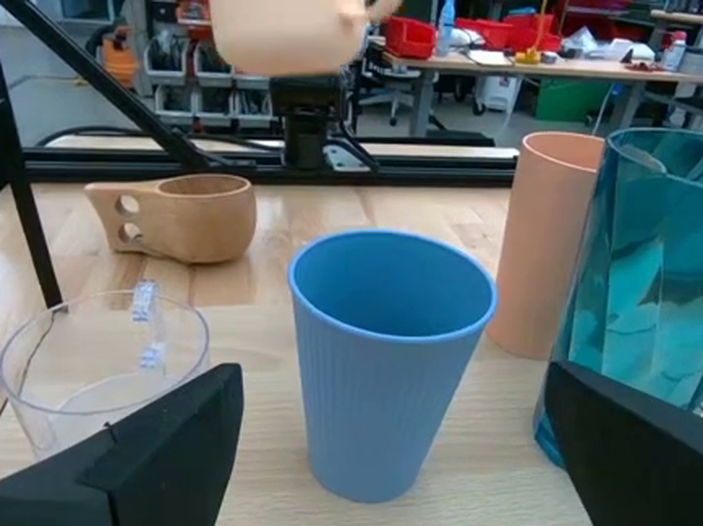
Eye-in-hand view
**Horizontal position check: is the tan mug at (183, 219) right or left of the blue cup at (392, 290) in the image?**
Left

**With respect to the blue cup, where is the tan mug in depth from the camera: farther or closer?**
Farther

